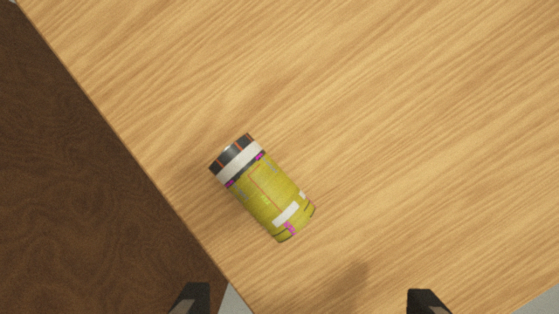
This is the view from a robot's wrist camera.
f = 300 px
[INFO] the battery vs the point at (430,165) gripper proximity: The battery
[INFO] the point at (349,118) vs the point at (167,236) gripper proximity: The point at (349,118)
